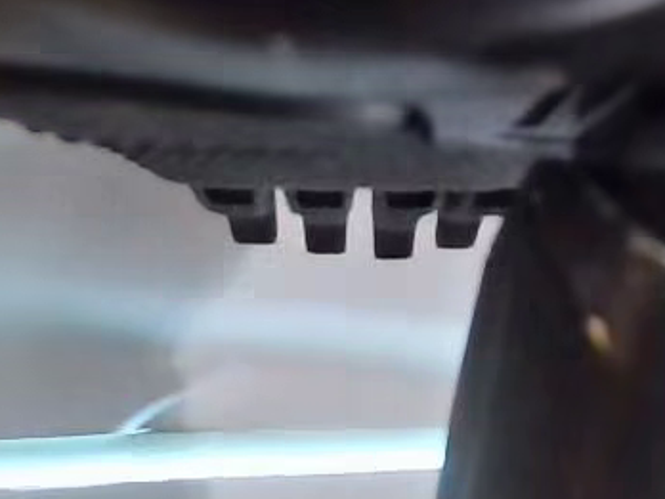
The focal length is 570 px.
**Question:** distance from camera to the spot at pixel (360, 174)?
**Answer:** The range from the camera to the spot at pixel (360, 174) is 7.7cm.

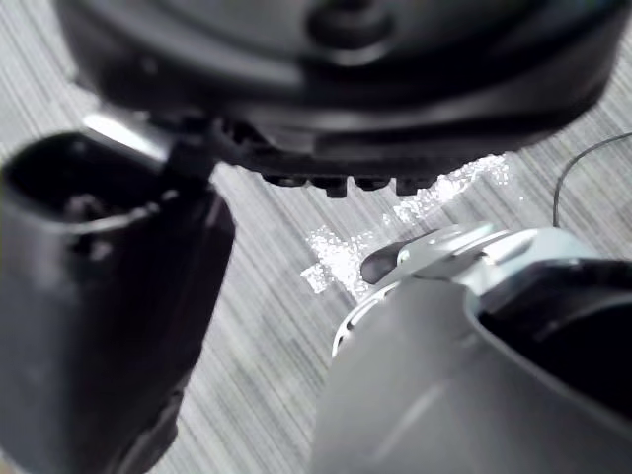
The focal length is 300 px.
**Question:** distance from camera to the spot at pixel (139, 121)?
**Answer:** The range from the camera to the spot at pixel (139, 121) is 4.9cm.

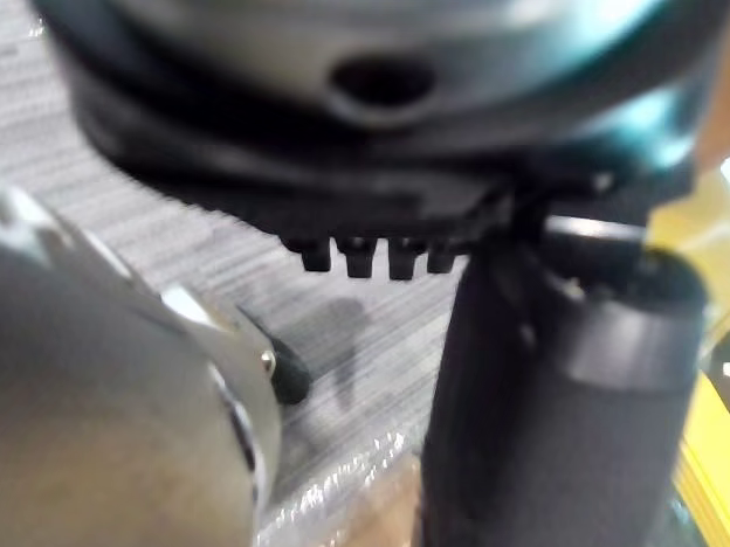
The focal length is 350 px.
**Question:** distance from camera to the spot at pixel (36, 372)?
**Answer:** The range from the camera to the spot at pixel (36, 372) is 7.8cm.

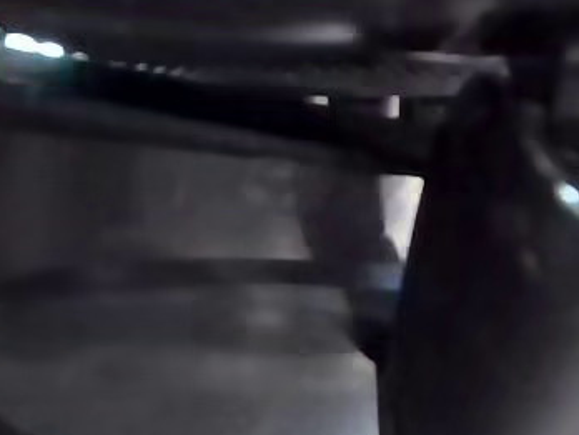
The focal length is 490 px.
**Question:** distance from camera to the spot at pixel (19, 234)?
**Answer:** The range from the camera to the spot at pixel (19, 234) is 8.8cm.

